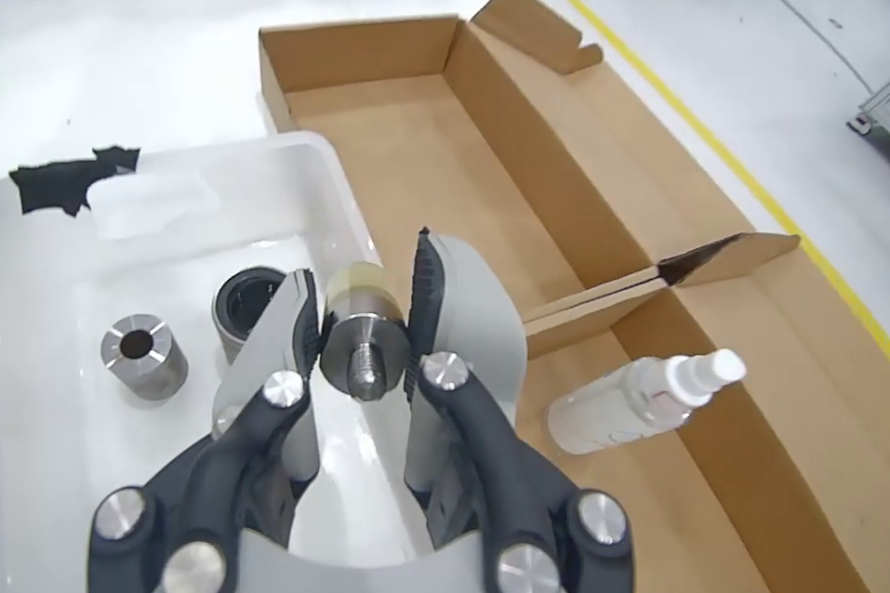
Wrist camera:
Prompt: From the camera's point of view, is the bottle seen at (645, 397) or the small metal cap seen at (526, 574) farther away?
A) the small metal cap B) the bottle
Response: B

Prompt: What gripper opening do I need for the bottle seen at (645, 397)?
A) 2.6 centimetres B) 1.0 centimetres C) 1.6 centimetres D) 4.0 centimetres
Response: D

